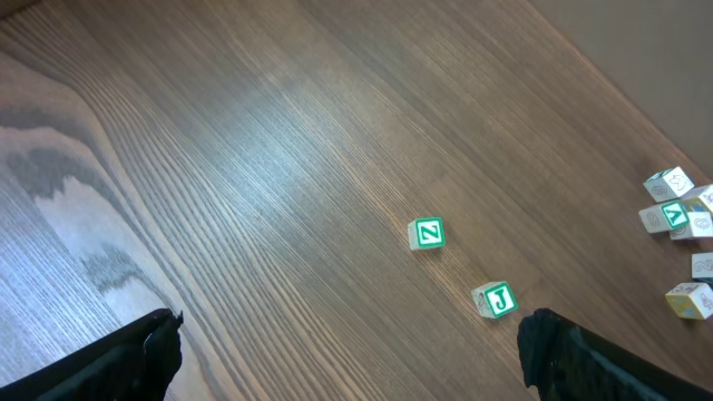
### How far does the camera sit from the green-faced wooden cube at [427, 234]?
Around 38.2cm

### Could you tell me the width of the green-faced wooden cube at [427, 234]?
Around 3.8cm

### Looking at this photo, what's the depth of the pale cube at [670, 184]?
Around 43.7cm

